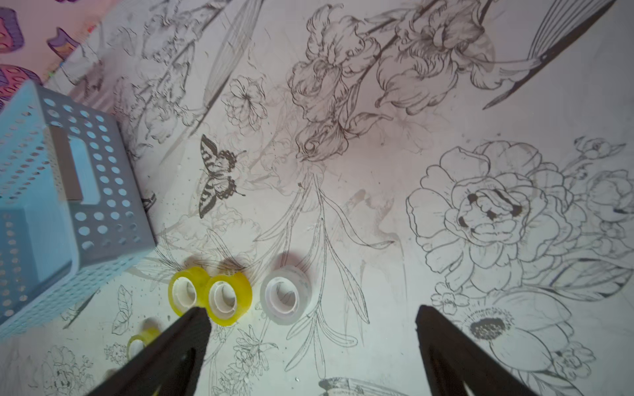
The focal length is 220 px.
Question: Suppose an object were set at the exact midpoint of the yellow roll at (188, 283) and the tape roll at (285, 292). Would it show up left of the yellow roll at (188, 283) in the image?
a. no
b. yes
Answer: a

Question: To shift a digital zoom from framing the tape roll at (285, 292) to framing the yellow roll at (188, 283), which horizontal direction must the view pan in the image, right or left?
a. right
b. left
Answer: b

